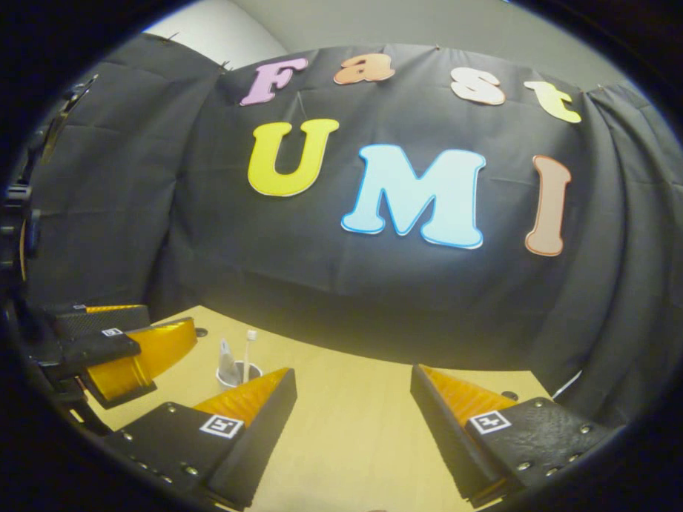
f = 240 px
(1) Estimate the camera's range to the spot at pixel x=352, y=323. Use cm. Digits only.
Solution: 60.0
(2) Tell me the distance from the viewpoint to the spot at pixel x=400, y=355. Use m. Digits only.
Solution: 0.576
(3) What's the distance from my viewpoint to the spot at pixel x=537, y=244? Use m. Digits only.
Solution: 0.463
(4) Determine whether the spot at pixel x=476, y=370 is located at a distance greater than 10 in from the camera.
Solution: Yes.
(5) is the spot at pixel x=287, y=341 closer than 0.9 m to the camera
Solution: Yes.
